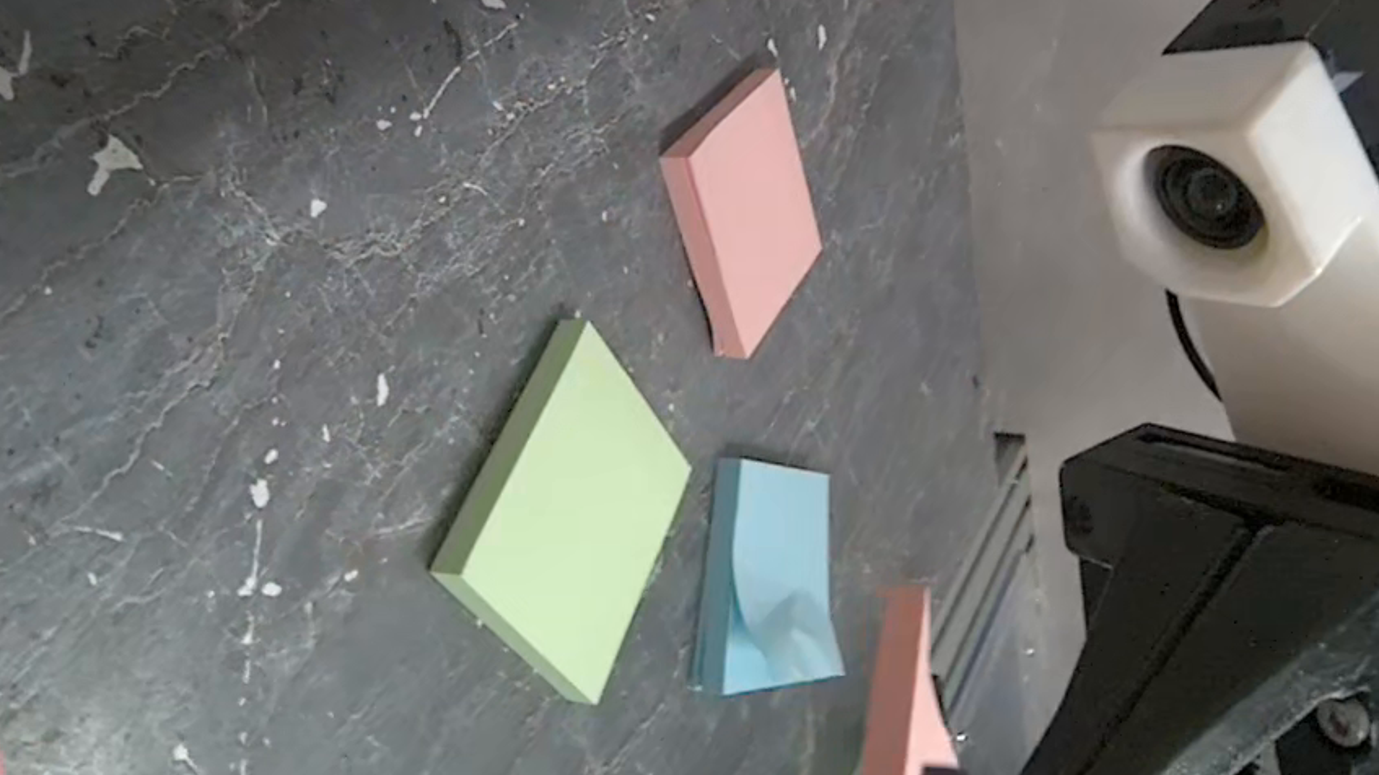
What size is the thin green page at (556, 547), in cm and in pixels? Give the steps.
Actual size ≈ 7.7 cm
Edge pixels: (509, 643), (636, 390)
Apparent size = √((636 - 509)² + (643 - 390)²) = 283 px
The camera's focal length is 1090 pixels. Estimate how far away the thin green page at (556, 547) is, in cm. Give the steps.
Depth = focal length · actual size / apparent size = 1090 · 7.7 / 283 = 29.7 cm
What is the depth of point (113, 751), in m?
0.205
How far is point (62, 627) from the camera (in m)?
0.197
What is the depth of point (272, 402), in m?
0.234
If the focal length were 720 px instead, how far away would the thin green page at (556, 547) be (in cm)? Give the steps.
Depth = focal length · actual size / apparent size = 720 · 7.7 / 283 = 19.6 cm
